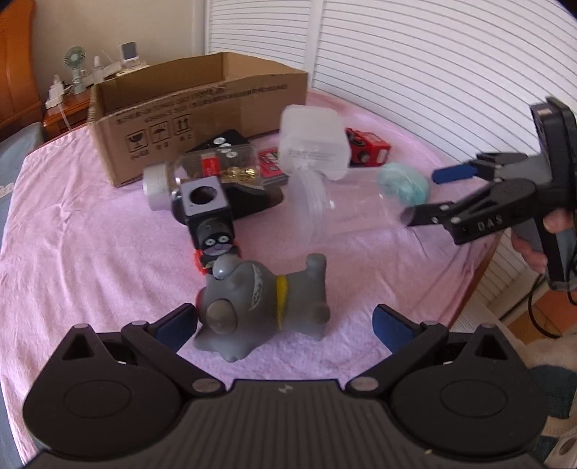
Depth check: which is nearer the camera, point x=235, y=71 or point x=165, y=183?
Point x=165, y=183.

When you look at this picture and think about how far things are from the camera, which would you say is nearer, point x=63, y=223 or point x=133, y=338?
Point x=133, y=338.

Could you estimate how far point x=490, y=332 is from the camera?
Approx. 72mm.

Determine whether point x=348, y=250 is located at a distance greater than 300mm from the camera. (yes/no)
No.

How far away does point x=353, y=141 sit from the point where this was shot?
Approx. 268mm.

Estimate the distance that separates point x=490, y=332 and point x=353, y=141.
Approx. 241mm.

